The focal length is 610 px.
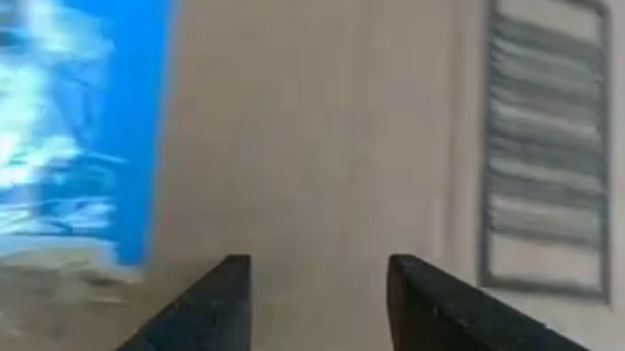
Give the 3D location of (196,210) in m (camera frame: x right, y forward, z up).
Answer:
(-0.024, 0.122, -0.007)

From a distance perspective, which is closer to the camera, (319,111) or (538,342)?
(538,342)

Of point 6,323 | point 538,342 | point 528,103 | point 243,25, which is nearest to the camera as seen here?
point 538,342

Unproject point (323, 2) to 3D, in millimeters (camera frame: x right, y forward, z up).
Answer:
(2, 139, 40)

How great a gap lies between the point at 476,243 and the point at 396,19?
0.056m

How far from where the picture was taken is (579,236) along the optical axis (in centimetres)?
15.7

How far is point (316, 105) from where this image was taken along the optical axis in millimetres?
135

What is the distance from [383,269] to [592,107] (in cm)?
7.6

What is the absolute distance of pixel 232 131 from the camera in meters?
0.127

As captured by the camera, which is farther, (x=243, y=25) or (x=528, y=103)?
(x=528, y=103)

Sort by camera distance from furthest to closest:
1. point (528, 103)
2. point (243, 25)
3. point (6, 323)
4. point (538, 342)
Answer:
1. point (528, 103)
2. point (243, 25)
3. point (6, 323)
4. point (538, 342)

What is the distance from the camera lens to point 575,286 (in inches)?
6.08

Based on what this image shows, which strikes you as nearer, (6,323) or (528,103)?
(6,323)

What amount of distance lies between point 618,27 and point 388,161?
3.28 inches

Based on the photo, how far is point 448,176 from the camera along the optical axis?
0.145 m

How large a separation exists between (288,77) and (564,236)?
0.264ft

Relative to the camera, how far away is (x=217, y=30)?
129 mm

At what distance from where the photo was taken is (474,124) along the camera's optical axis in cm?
15.0

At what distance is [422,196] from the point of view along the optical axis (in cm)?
14.2

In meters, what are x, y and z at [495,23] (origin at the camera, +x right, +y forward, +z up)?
(0.046, 0.157, 0.039)

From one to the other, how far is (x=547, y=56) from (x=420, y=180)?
5.2 centimetres

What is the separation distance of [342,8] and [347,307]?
0.222ft

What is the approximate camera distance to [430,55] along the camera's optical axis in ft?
0.487
